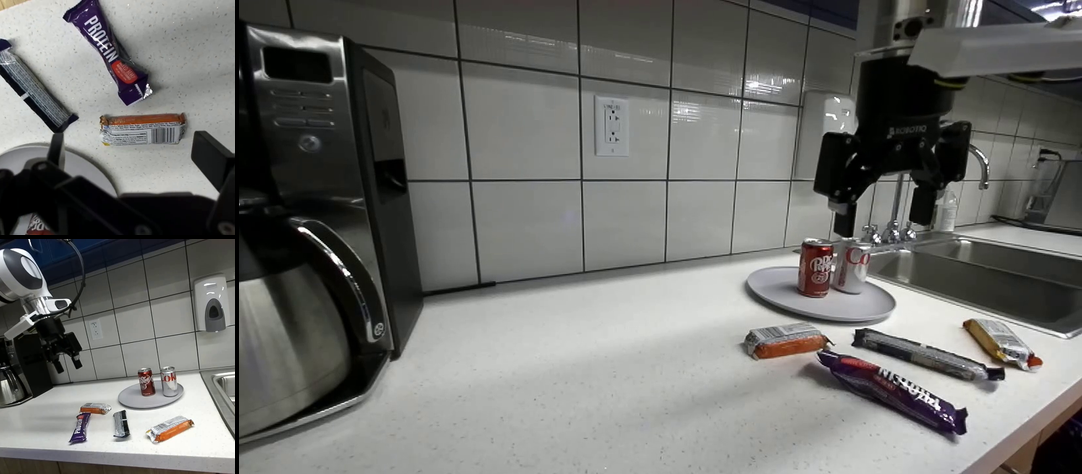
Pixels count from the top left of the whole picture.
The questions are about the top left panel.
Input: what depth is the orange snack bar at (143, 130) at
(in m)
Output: Somewhere near 0.339 m.
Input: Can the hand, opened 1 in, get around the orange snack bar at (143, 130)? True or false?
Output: False
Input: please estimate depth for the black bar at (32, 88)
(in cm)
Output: It's about 33.6 cm away.
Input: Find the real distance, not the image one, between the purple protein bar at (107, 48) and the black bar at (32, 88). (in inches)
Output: Around 4.7 in.
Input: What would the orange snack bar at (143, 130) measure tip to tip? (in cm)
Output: around 12.2 cm
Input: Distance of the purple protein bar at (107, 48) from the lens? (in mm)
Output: The purple protein bar at (107, 48) sits about 287 mm away.
